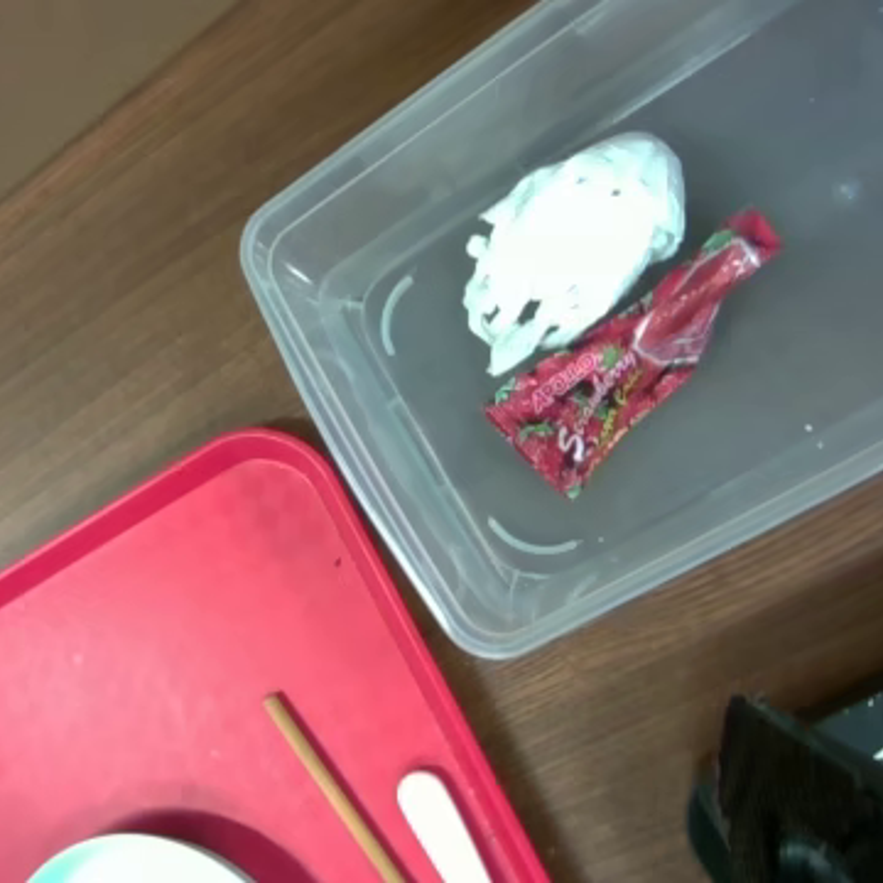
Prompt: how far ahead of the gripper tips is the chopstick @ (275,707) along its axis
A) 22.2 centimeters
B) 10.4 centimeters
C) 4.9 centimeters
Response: A

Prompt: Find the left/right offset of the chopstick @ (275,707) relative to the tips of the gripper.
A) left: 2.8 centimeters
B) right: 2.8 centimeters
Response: A

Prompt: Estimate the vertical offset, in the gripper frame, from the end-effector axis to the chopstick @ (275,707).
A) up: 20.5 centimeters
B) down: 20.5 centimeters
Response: B

